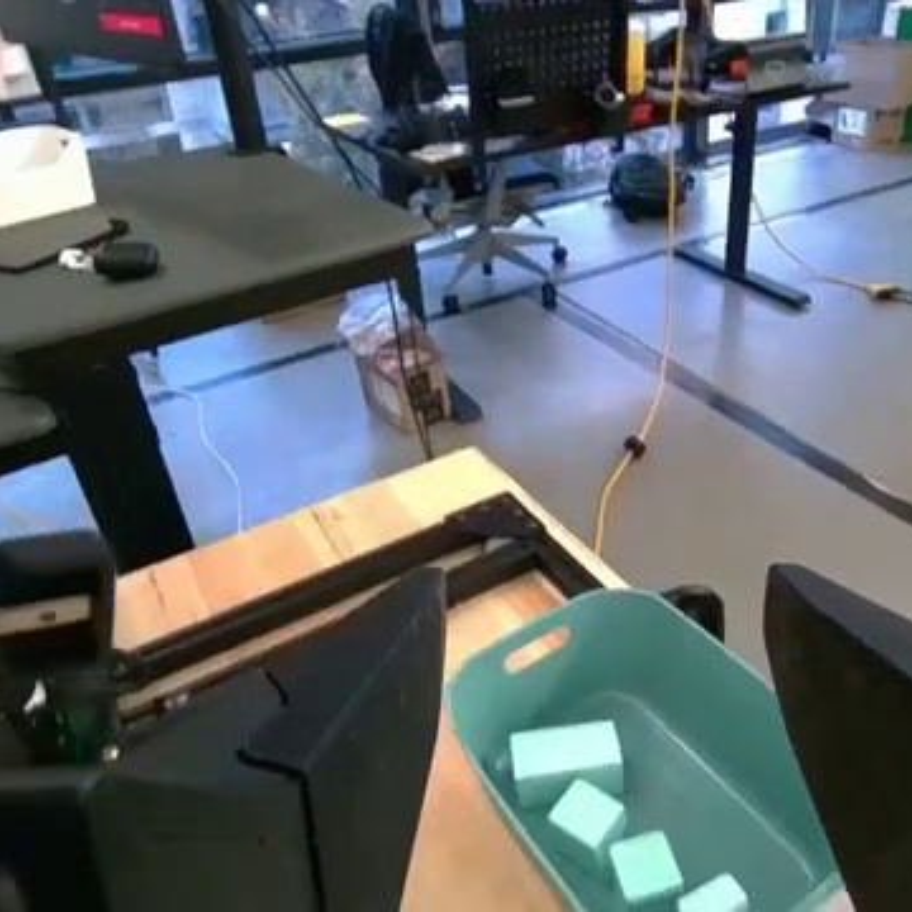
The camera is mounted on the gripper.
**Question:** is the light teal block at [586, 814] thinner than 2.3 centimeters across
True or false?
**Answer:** False.

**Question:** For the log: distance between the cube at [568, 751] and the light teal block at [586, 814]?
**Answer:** 4.1 centimeters.

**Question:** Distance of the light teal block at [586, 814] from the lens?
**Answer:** 42.3 centimeters.

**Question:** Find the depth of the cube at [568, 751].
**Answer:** 45.8 centimeters.

